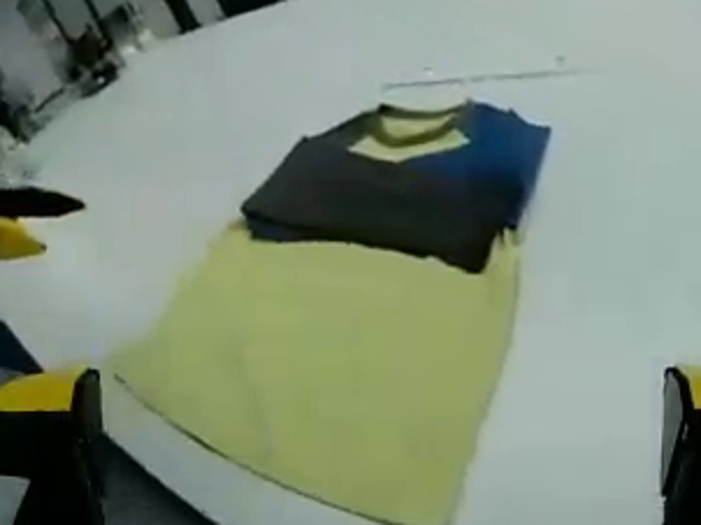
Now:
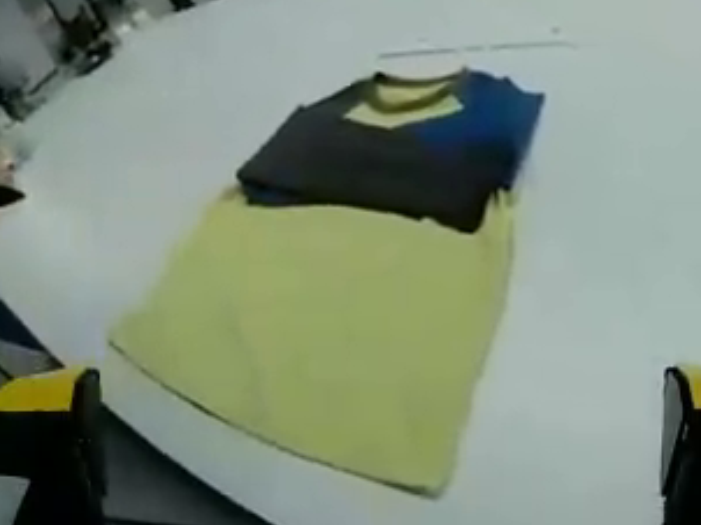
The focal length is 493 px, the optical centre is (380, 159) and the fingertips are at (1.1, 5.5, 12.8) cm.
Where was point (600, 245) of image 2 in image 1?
[606, 282]
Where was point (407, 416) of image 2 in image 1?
[412, 455]
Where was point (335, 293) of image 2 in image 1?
[340, 332]
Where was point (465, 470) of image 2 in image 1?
[469, 510]
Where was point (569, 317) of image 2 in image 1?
[575, 356]
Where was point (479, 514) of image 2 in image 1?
out of view
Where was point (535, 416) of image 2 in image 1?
[539, 456]
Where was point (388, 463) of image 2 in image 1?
[392, 503]
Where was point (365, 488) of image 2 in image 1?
out of view
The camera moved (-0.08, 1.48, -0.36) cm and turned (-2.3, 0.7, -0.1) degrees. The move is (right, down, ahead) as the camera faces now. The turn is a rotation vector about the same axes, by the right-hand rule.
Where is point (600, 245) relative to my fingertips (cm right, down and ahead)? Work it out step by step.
Same point in image 1: (606, 282)
Lens distortion: too large to triangulate
Estimated depth ≈ 33.2 cm
Right of the camera ≈ 16.1 cm
Down from the camera ≈ 6.3 cm
From the fingertips = (right, down, depth) - fingertips = (16.1, 6.3, 33.2) - (1.1, 5.5, 12.8) = (15.0, 0.8, 20.4) cm
Between the fingers? no
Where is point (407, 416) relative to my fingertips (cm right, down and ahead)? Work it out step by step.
Same point in image 1: (412, 455)
Lens distortion: too large to triangulate
Estimated depth ≈ 28.2 cm
Right of the camera ≈ 1.7 cm
Down from the camera ≈ 16.4 cm
From the fingertips = (right, down, depth) - fingertips = (1.7, 16.4, 28.2) - (1.1, 5.5, 12.8) = (0.6, 10.9, 15.4) cm
Between the fingers? no
